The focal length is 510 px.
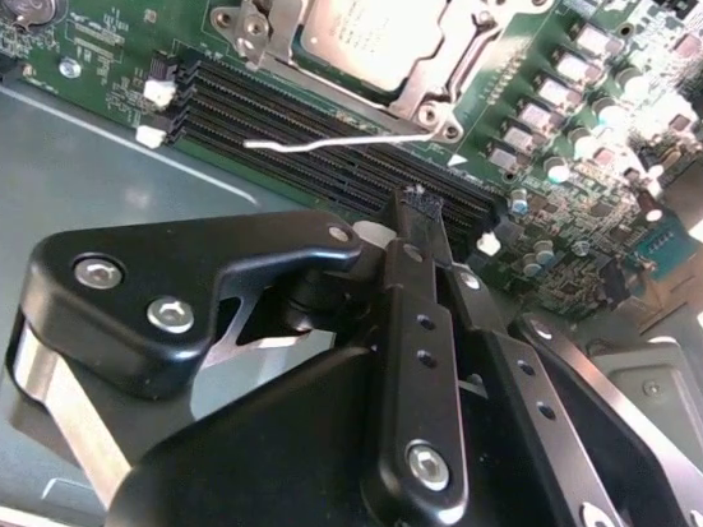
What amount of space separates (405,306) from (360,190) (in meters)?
0.133

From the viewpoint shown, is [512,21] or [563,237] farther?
[563,237]

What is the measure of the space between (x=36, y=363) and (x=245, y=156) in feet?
0.505

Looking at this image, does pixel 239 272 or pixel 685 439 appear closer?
pixel 239 272

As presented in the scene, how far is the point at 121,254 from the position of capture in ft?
0.260

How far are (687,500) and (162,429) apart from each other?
0.083m

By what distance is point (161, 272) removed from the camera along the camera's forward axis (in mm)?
80

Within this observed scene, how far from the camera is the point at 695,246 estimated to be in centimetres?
20.5

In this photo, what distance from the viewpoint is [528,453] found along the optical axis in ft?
0.241

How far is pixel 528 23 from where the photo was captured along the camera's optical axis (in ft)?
0.548

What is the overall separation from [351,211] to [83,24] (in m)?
0.127

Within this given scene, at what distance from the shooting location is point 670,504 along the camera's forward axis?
8.0 cm

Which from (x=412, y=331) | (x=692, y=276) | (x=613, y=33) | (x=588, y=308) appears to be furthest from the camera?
(x=588, y=308)

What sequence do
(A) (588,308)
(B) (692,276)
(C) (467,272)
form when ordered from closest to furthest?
1. (C) (467,272)
2. (B) (692,276)
3. (A) (588,308)

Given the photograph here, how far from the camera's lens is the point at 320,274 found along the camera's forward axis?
0.352ft

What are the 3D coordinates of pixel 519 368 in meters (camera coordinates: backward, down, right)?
(-0.091, 0.019, 0.031)

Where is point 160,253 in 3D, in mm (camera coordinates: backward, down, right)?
(-83, -2, -31)

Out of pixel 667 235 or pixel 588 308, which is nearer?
pixel 667 235

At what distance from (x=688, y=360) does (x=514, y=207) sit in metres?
0.090

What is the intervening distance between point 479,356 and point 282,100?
0.454 ft

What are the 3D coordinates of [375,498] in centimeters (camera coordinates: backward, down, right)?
(-6.2, 2.9, 0.3)

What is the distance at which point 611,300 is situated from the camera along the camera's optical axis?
0.221 metres

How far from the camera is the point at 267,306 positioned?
0.109 meters
